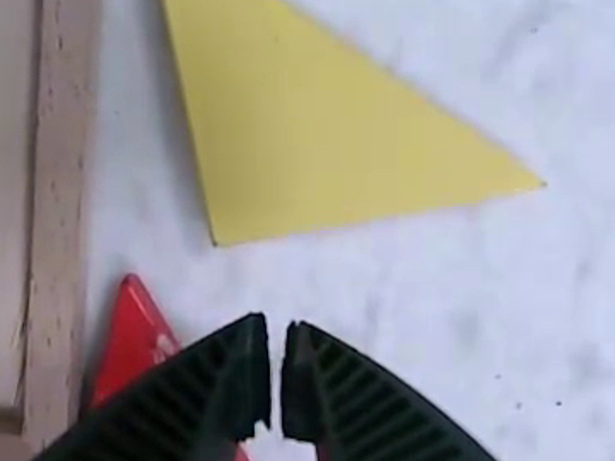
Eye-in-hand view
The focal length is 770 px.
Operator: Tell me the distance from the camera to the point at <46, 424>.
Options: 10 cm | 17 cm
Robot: 17 cm
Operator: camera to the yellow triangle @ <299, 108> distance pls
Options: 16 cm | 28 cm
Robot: 16 cm
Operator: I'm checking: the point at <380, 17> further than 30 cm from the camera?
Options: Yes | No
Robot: No
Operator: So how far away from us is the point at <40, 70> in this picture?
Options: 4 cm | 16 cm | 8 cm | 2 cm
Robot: 16 cm
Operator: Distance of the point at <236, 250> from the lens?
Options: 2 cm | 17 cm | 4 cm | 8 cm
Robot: 17 cm
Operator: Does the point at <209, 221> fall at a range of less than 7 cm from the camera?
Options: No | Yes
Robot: No
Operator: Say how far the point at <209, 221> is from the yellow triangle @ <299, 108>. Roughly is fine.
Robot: 3 cm.
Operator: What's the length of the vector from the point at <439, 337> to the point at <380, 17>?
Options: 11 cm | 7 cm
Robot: 7 cm
